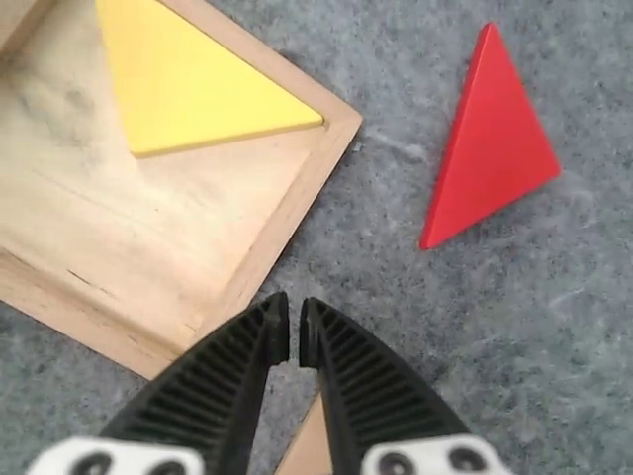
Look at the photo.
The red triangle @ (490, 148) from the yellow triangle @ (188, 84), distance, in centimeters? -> 11.9 cm
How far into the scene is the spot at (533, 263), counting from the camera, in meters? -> 0.193 m
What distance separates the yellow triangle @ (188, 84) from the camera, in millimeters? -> 161 mm
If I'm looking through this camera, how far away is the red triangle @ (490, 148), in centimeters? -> 18.2 cm
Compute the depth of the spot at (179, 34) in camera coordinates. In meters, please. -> 0.161 m
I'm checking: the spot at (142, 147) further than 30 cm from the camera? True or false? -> False
